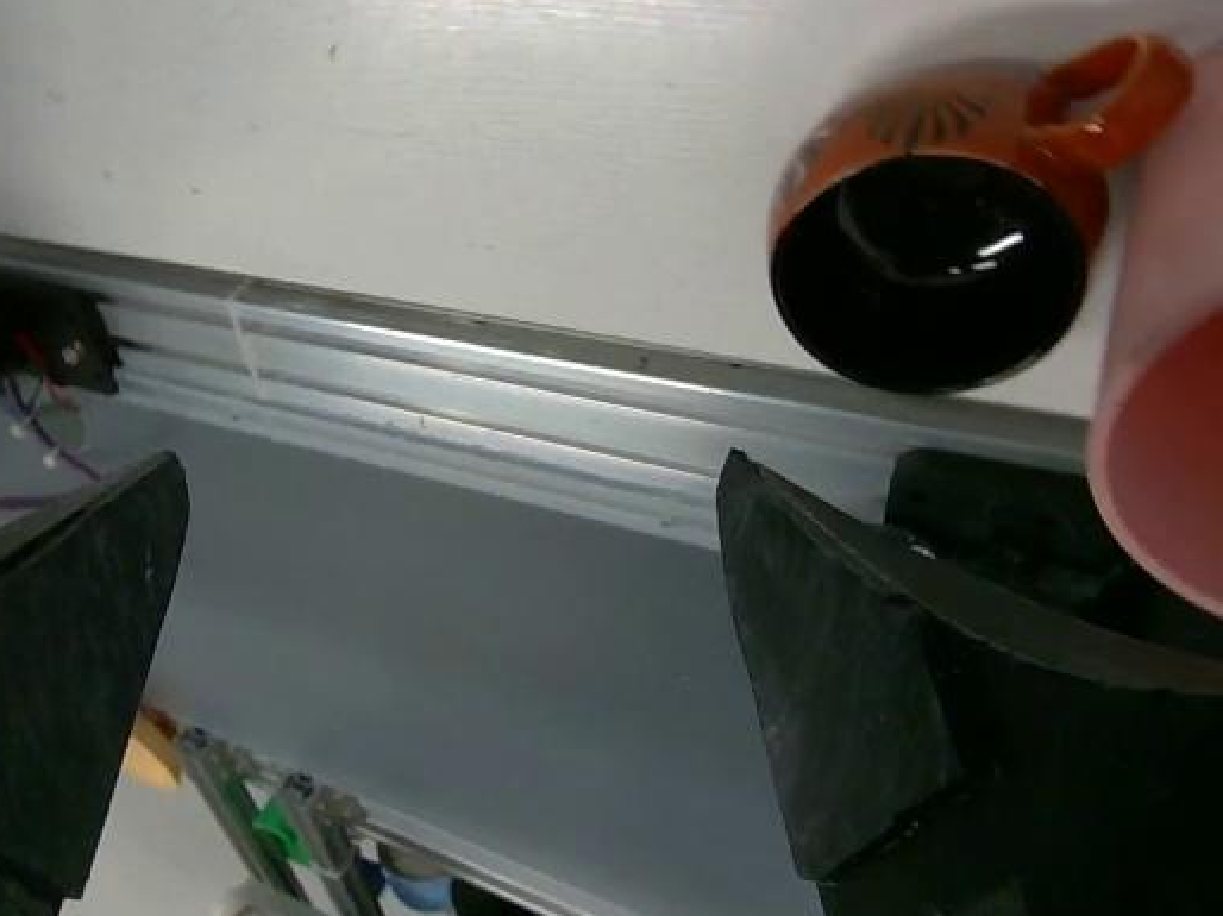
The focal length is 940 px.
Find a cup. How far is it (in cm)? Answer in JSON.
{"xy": [1157, 429], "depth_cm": 17.8}
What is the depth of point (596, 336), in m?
0.37
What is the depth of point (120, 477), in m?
0.13
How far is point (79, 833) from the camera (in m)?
0.11
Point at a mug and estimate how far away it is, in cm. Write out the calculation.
Location: (941, 212)
Endpoints: (962, 66), (1015, 368)
Size in pixels = sqrt((1015 - 962)^2 + (368 - 66)^2) = 307 px
True size: about 7.8 cm
Distance from the camera = focal length * true size / size in pixels = 940 * 7.8 / 307 = 23.9 cm
